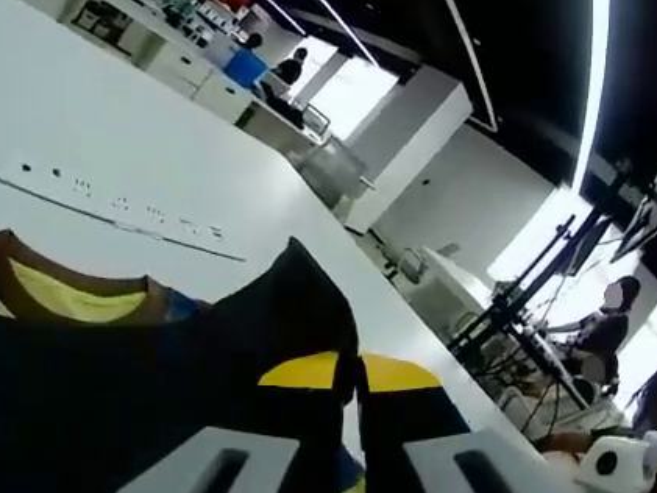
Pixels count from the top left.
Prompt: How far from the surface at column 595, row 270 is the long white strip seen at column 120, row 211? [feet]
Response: approx. 16.2 feet

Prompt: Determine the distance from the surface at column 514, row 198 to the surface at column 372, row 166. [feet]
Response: approx. 7.4 feet

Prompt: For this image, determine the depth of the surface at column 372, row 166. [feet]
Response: approx. 14.0 feet

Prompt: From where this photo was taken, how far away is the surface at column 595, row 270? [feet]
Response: approx. 11.1 feet

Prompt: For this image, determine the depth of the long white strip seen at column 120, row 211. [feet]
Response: approx. 0.9 feet

